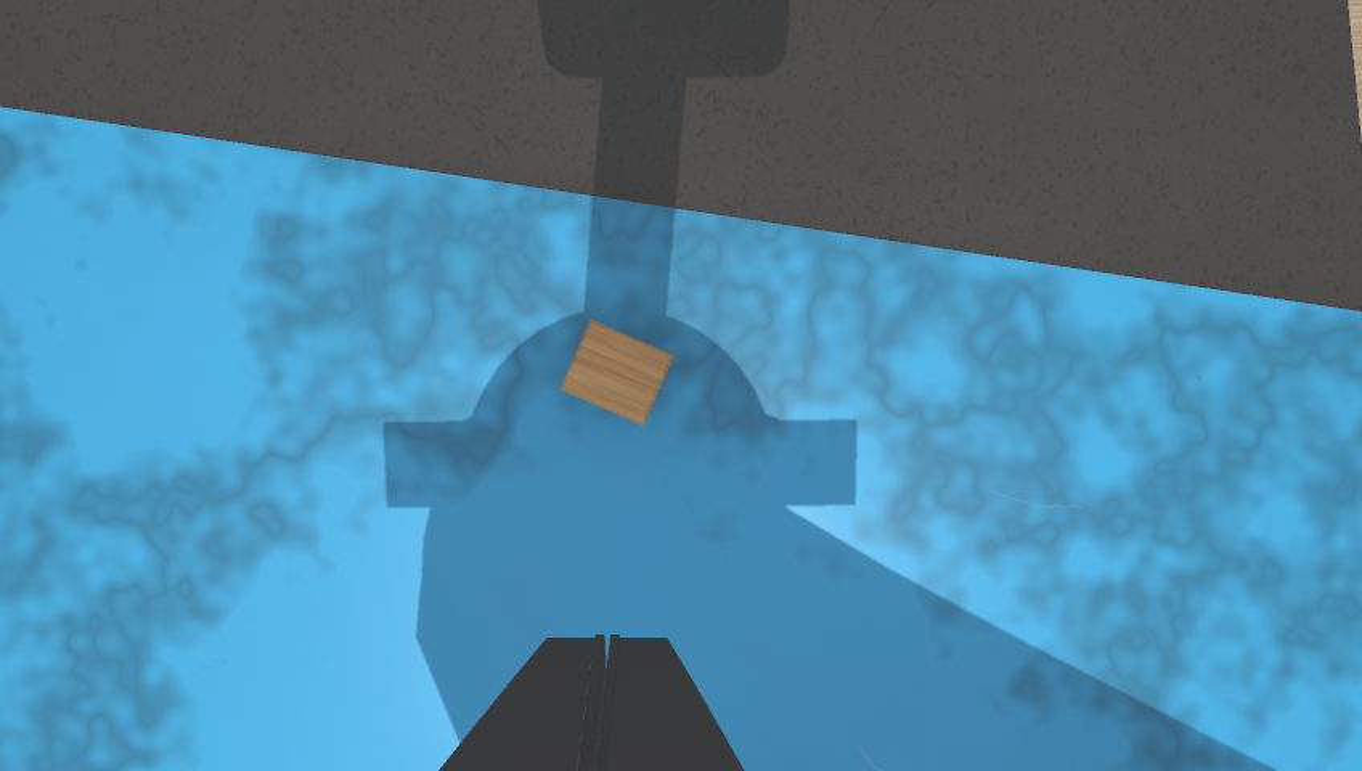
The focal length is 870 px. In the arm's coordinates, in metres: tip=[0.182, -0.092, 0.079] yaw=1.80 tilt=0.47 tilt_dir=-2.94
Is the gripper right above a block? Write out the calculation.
Block: pixel (617, 371)
Going straight down, the gripper lands at: (637, 541)
Error right in the image: about -0.004 m
Error up in the image: about 0.043 m
Image right, in the arm's axes = (cos(yaw), sin(yaw)) = (cos(1.80), sin(1.80)) = (-0.227, 0.974)
Image up, in the arm's axes = (-sin(yaw), cos(yaw)) = (-0.974, -0.227)
Move = error right * image right + error up * image up = -0.004 * (-0.227, 0.974) + 0.043 * (-0.974, -0.227) = (-0.041, -0.014) m
Goal = tip + move = (0.182, -0.092) + (-0.041, -0.014) = (0.141, -0.106) m
Length of the move = sqrt((-0.041)^2 + (-0.014)^2) = 0.043 m
Lined up (within 0.02 m)? 0.043 >= 0.02, so no
